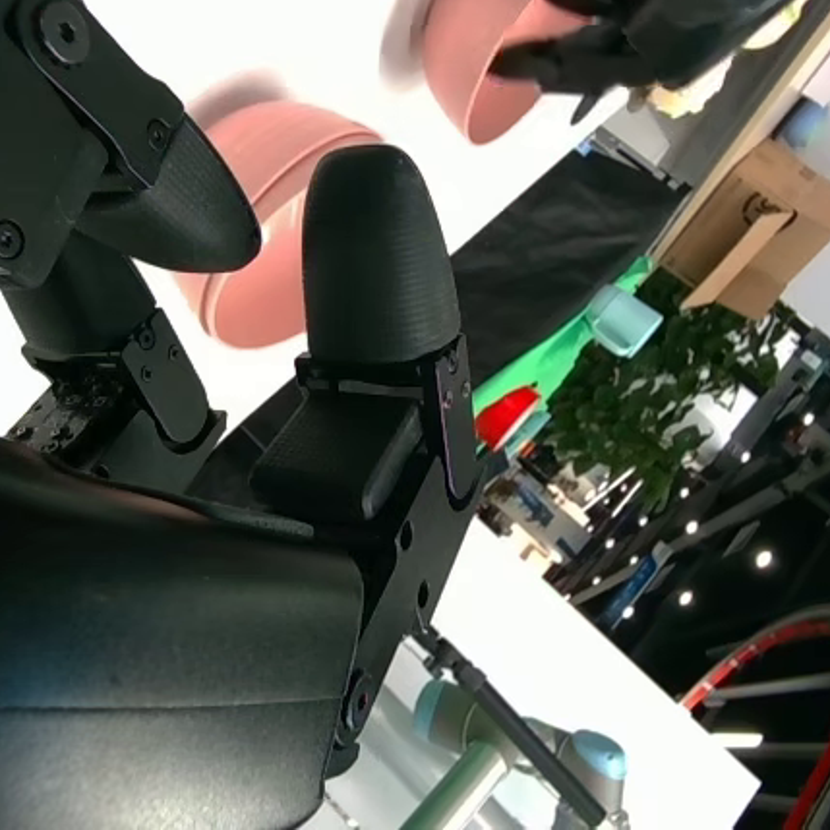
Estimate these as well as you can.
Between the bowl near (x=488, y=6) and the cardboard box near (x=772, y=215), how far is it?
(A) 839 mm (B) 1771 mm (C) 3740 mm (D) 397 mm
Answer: (B) 1771 mm
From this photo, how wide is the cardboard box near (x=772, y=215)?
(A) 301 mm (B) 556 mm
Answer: (A) 301 mm
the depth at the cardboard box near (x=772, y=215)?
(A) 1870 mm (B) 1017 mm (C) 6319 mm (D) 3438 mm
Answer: (A) 1870 mm
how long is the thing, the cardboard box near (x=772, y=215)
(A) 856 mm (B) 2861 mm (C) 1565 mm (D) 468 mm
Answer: (D) 468 mm
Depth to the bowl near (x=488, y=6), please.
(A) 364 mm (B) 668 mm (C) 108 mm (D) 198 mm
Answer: (A) 364 mm
